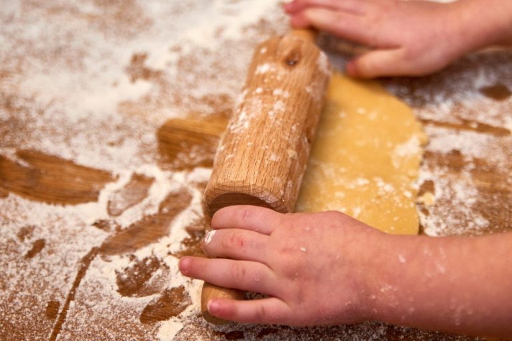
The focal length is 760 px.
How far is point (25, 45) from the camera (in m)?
0.672
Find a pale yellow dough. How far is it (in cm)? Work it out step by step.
Position in the image: (365, 157)
Opposite edges: (354, 80), (374, 226)
Size in pixels = sqrt((374 - 354)^2 + (226 - 80)^2) = 147 px
Physical size: about 11.3 cm
Distance = focal length * physical size / size in pixels = 760 * 11.3 / 147 = 58.4 cm
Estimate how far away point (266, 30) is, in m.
0.688
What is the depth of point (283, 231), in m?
0.486
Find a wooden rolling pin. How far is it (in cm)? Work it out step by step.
Position in the image: (269, 134)
Opposite edges: (205, 318), (305, 30)
Size in pixels = sqrt((305 - 205)^2 + (318 - 30)^2) = 305 px
Physical size: about 21.2 cm
Distance = focal length * physical size / size in pixels = 760 * 21.2 / 305 = 52.8 cm
